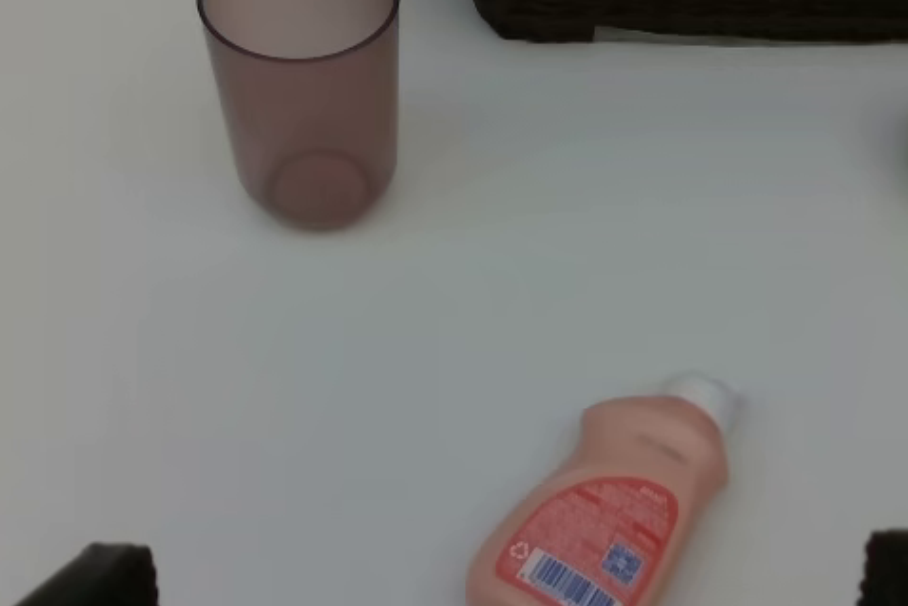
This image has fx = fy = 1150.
The left/right gap between the gripper fingers and the pink bottle @ <603, 532> measures 38mm right.
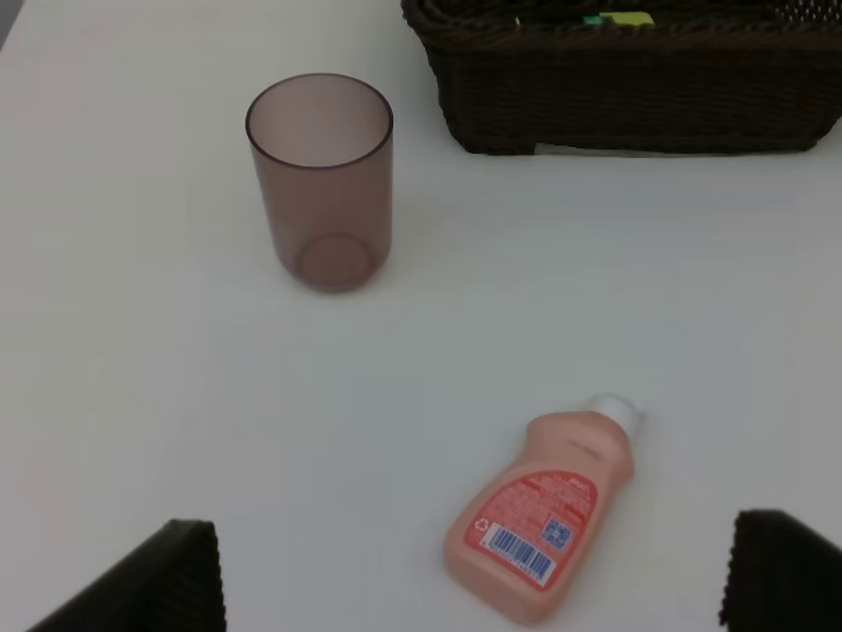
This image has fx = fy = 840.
The left/right gap between the gripper fingers and the pink bottle measures 39mm right.
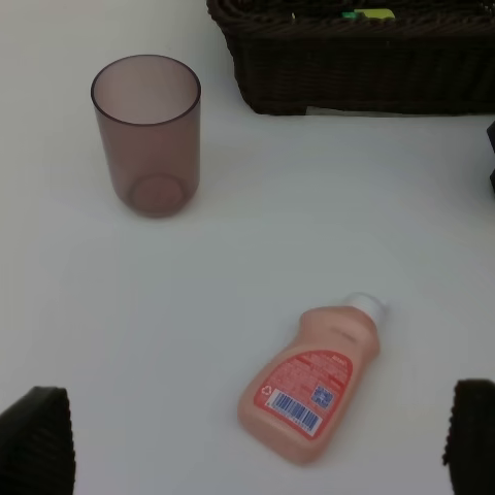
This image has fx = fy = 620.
The left/right gap between the gripper fingers and the translucent mauve cup measures 60mm left.
